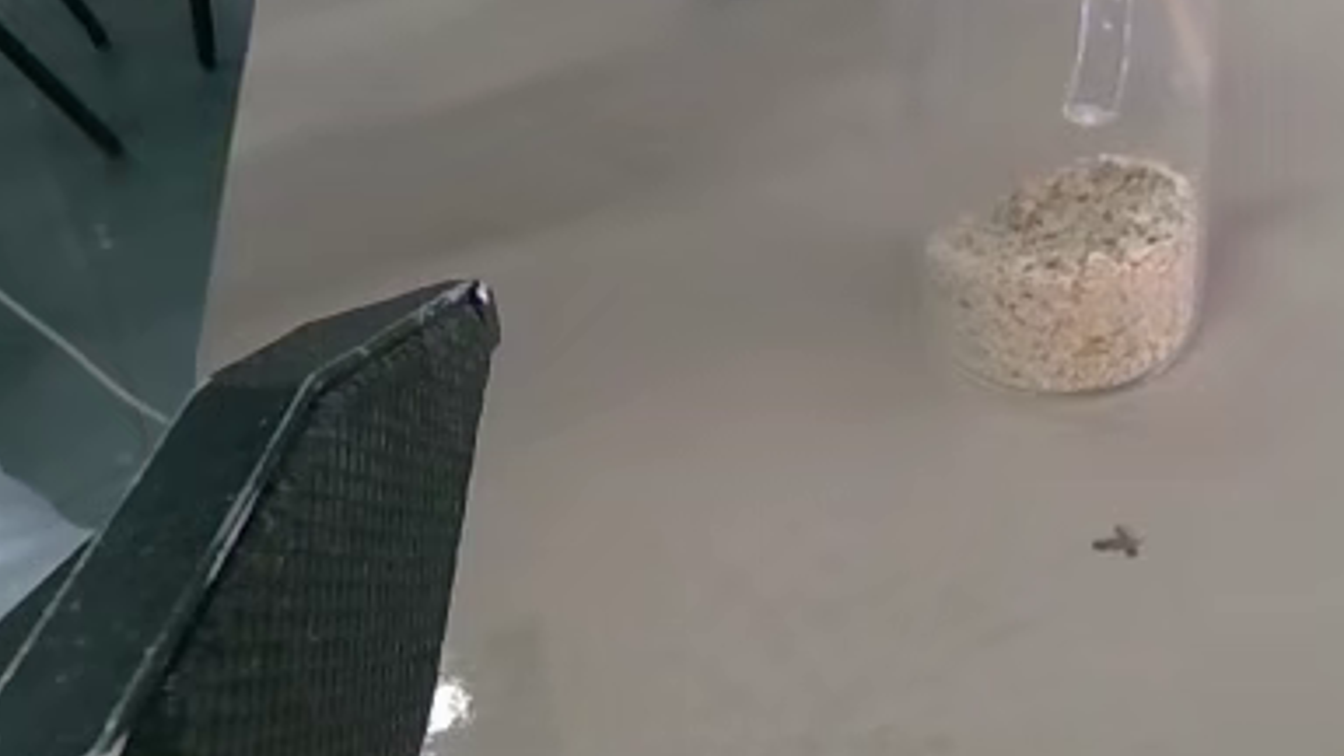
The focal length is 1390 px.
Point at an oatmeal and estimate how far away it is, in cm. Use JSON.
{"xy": [1065, 260], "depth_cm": 27.6}
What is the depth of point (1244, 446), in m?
0.268
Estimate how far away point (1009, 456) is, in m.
0.274
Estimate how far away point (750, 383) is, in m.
0.299
